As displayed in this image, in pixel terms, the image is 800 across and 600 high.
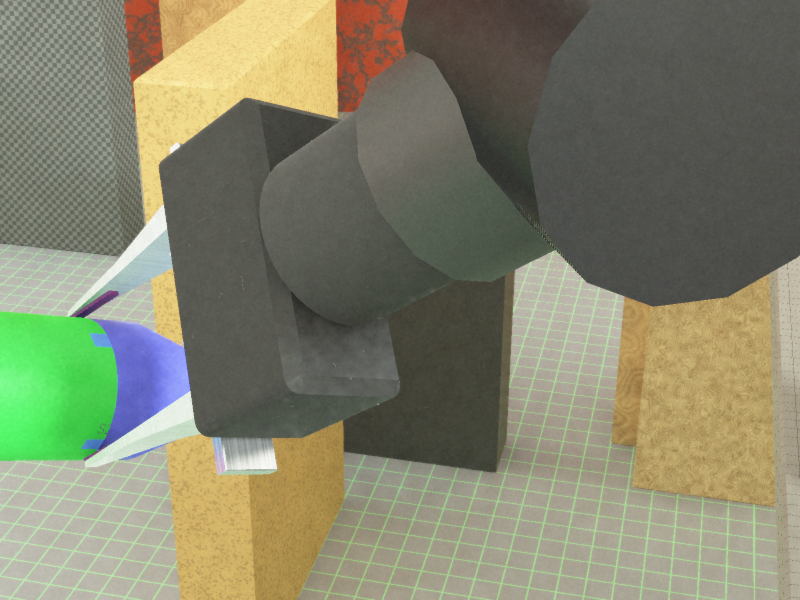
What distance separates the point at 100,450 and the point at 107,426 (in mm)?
10

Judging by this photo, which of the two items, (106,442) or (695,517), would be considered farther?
(695,517)

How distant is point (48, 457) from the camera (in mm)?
529

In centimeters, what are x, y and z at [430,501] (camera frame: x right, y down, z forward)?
(4.8, 31.7, 205.1)

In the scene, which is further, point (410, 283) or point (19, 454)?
point (19, 454)

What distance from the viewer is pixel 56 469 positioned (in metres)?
2.125

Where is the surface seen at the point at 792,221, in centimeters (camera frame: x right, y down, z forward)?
(10.0, -2.0, 33.3)

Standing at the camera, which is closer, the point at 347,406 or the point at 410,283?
the point at 410,283

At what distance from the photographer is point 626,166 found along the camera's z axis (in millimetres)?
311

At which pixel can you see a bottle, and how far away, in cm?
[80,384], 51.8 cm

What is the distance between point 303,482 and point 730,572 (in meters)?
0.639

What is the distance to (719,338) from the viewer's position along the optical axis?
1.932 meters

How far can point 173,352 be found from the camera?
56.0 centimetres

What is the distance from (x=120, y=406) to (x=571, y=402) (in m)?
1.842

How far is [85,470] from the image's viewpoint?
6.964ft

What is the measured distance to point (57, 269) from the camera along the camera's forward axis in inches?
110.12

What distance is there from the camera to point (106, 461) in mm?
533

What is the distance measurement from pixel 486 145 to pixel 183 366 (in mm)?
262
